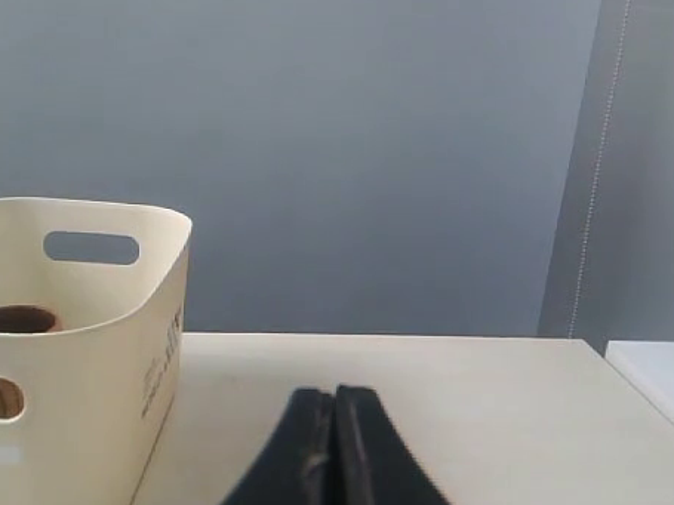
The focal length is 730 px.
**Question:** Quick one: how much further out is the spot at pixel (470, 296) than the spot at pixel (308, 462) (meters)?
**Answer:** 1.026 m.

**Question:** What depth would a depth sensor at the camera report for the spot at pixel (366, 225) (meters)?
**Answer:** 1.054 m.

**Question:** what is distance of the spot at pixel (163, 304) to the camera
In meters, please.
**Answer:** 0.458 m.

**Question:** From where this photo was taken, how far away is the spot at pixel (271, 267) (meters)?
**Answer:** 1.052 m.

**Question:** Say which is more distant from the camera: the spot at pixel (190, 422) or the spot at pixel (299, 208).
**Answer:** The spot at pixel (299, 208).

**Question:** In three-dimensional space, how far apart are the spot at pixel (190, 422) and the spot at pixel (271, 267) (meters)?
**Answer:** 0.509 m.

